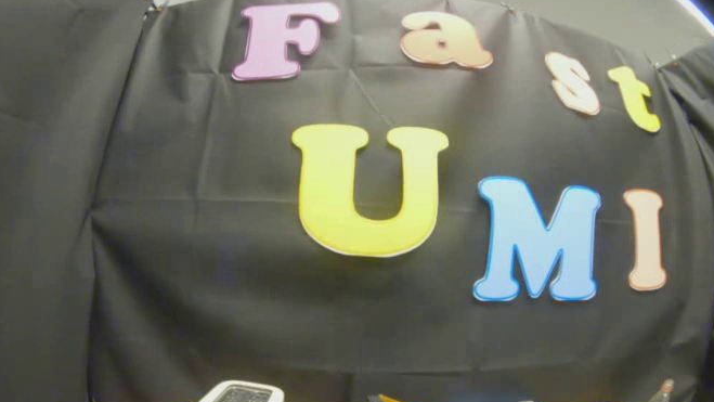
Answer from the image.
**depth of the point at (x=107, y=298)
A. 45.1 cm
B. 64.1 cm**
B

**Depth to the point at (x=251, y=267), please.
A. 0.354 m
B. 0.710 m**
B

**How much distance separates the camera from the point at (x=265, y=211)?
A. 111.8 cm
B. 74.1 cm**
B

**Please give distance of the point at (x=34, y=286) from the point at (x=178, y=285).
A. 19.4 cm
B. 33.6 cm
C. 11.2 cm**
B

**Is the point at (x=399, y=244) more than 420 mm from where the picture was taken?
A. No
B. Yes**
B

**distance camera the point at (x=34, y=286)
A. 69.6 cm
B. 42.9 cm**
B

